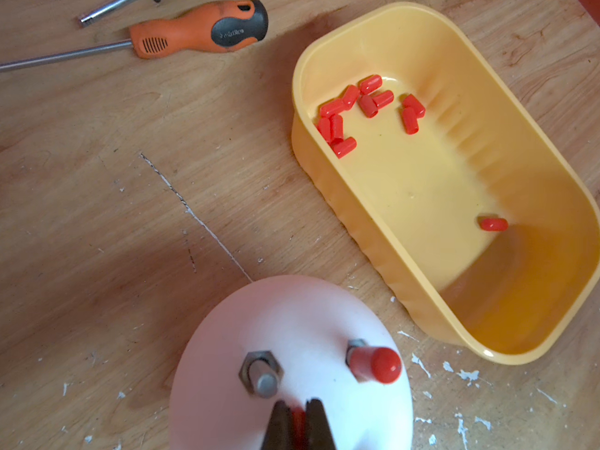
Edge to edge, how wide is the yellow tray at x=352, y=221, in meters?
=> 0.170 m
Of the loose sleeves at x=369, y=99 and the yellow tray at x=352, y=221, which is a longer way from the camera?
=> The loose sleeves
Which is closer to the camera if you compare the orange-handled screwdriver at x=198, y=29 and the bare screw at x=263, y=382?
=> The bare screw
